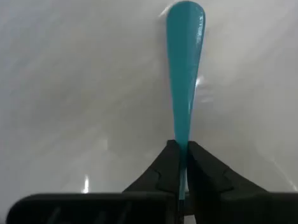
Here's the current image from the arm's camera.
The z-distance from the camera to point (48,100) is 10.7 centimeters.
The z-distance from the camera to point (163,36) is 10.4 centimeters.
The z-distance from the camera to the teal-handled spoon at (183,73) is 9.7 centimeters.
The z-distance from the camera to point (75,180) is 11.9 centimeters.
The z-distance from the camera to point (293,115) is 11.9 centimeters.
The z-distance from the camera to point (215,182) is 6.2 centimeters.
